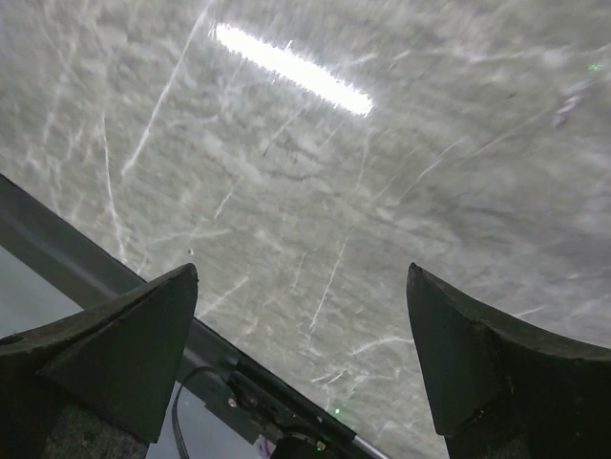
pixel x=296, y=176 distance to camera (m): 0.224
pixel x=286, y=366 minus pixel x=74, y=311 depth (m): -0.140
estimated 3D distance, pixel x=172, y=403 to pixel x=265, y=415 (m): 0.158
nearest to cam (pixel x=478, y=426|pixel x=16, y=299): pixel x=478, y=426
